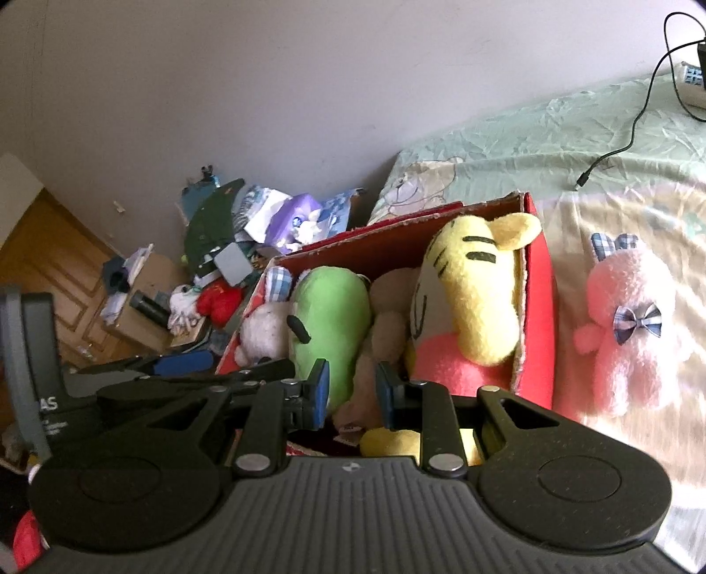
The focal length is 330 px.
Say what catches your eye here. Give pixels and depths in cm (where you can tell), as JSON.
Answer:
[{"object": "pink rabbit plush", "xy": [626, 326], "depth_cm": 16.7}, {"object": "green plush", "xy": [331, 318], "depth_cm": 26.0}, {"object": "white rabbit plush", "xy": [264, 326], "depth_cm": 30.7}, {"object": "red cardboard box", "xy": [535, 309], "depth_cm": 16.5}, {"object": "wooden door", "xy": [44, 274]}, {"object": "yellow tiger plush", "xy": [477, 300], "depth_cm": 14.7}]

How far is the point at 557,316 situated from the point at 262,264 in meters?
0.634

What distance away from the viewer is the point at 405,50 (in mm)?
482

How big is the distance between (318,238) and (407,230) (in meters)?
0.414

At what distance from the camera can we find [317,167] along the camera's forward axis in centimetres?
81.5

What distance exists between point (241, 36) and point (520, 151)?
607 millimetres

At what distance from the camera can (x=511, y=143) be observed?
0.445 m

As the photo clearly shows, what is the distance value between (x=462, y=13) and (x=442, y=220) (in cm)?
44.0

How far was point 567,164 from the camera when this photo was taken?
13.43 inches

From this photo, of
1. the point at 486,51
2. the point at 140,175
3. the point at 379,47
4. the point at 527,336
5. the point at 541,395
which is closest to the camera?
the point at 527,336

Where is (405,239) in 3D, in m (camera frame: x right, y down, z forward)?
(0.044, -0.040, 0.275)

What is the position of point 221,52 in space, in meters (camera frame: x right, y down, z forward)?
(-0.303, -0.539, 0.573)

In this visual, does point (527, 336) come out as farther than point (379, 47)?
No

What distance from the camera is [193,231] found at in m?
0.783

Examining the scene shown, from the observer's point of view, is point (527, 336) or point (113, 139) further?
point (113, 139)

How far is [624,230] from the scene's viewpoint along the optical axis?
24.7 centimetres

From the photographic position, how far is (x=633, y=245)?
217 mm

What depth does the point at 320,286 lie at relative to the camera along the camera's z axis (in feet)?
0.868
